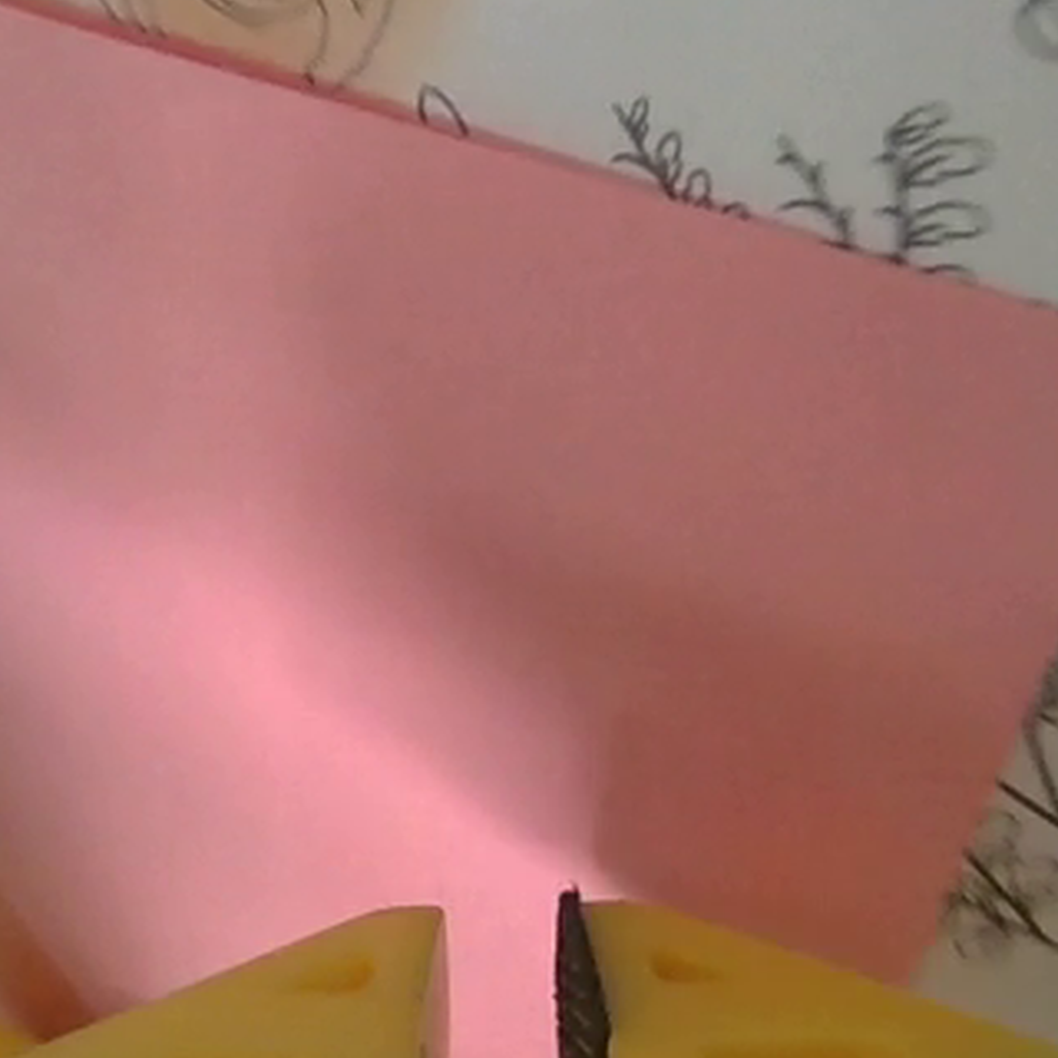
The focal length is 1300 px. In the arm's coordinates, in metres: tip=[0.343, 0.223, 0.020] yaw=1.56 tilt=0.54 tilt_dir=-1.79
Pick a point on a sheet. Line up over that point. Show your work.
Sheet: at (487, 471)
Where the gripper would land: (573, 885)
Error right in the picture: about -0.006 m
Error up in the picture: about 0.034 m
Picture right, in the arm's axes = (cos(yaw), sin(yaw)) = (cos(1.56), sin(1.56)) = (0.011, 1.000)
Picture up, in the arm's axes = (-sin(yaw), cos(yaw)) = (-1.000, 0.011)
Move = error right * picture right + error up * picture up = -0.006 * (0.011, 1.000) + 0.034 * (-1.000, 0.011) = (-0.034, -0.006) m
New position = tip + move = (0.343, 0.223) + (-0.034, -0.006) = (0.309, 0.217) m
Distance to move = sqrt((-0.034)^2 + (-0.006)^2) = 0.035 m
Lined up already (within 0.02 m)? 0.035 >= 0.02, so no
